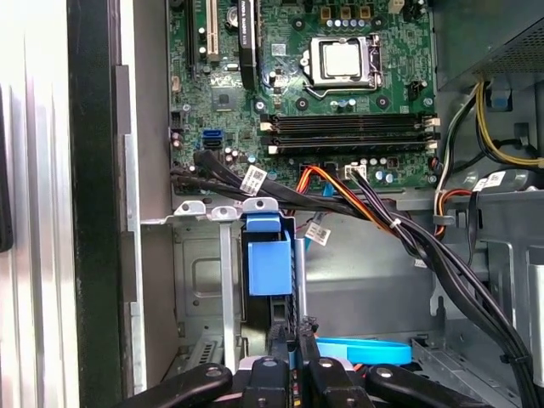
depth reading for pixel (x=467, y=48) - 27.7 centimetres
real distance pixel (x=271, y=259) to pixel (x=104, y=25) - 12.9 centimetres
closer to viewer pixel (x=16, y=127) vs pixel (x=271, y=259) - pixel (x=271, y=259)
